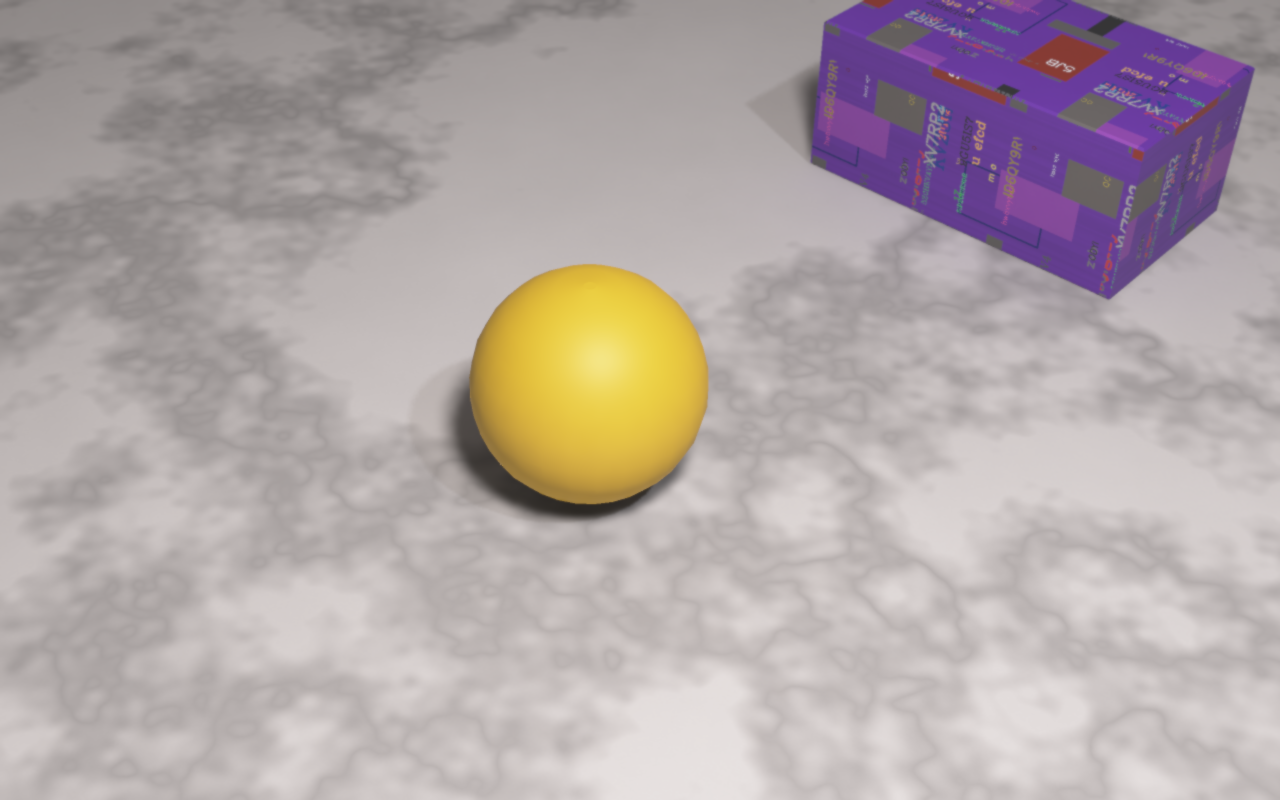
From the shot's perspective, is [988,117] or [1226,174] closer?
[988,117]

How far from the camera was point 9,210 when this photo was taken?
61.3cm

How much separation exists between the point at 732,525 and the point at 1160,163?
19.2 centimetres

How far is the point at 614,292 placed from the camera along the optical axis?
46.9 cm

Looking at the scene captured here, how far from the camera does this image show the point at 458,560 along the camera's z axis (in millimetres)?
483

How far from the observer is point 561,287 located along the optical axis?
0.471m

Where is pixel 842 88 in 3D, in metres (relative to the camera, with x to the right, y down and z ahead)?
(0.071, -0.110, 0.621)

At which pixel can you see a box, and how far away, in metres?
[1031, 127], 0.574 metres

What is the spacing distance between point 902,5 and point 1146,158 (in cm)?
11.5

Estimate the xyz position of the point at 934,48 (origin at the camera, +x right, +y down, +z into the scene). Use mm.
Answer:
(100, -119, 598)

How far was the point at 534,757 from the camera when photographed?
43.1 cm

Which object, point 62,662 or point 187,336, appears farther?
point 187,336

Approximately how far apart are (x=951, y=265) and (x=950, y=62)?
6.8 cm

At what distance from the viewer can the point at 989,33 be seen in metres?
0.607

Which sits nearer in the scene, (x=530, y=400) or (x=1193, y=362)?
(x=530, y=400)

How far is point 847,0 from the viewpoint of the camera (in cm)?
75.3

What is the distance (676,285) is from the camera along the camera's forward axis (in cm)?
58.7

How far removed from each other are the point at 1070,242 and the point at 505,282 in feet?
0.617
